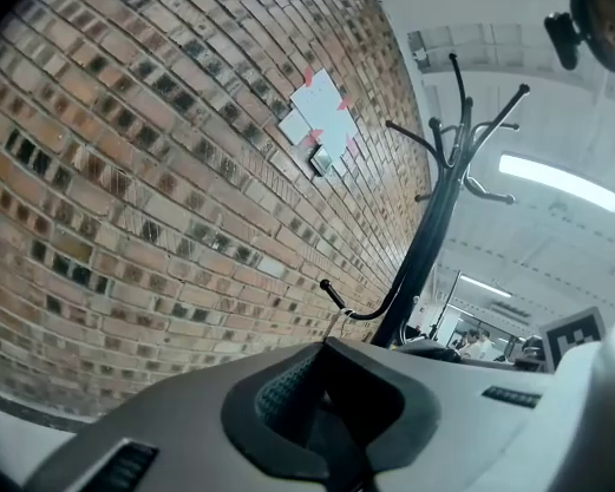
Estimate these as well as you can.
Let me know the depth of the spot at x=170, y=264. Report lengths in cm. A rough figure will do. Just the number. 40
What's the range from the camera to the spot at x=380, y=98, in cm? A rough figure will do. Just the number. 69
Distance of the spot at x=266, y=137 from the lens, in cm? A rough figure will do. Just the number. 46
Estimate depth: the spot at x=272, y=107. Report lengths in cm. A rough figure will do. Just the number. 44
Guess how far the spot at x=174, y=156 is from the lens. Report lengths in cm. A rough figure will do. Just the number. 34
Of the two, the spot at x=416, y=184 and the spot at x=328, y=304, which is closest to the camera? spot at x=328, y=304
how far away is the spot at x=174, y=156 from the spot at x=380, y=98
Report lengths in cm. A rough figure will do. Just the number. 90
